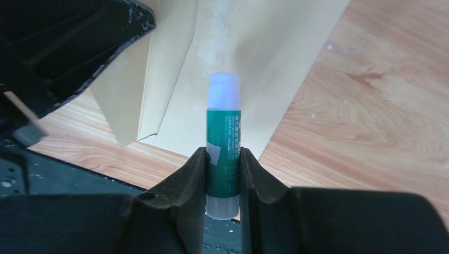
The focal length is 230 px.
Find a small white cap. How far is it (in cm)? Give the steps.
Position in the image: (222, 207)
Endpoints: (222, 198), (222, 219)
Span in pixels = 219 - 198 = 21 px
Physical span ≈ 1.1 cm
Distance = focal length × physical span / span in pixels = 230 × 1.1 / 21 = 12.0 cm
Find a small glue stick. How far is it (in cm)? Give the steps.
Position in the image: (223, 101)
Endpoints: (222, 219), (224, 72)
Span in pixels = √((224 - 222)² + (219 - 72)²) = 147 px
Physical span ≈ 7.8 cm
Distance = focal length × physical span / span in pixels = 230 × 7.8 / 147 = 12.2 cm
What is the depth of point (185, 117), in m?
0.19
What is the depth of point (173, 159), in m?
0.22
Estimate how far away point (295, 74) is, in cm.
16.1
